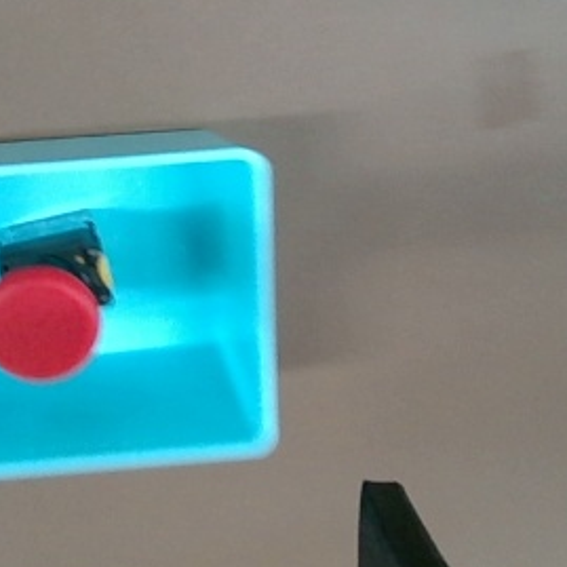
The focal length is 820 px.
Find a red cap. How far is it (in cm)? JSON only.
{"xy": [38, 315], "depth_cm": 25.4}
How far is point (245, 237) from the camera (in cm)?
27.9
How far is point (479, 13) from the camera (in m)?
0.318
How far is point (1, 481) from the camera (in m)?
0.359
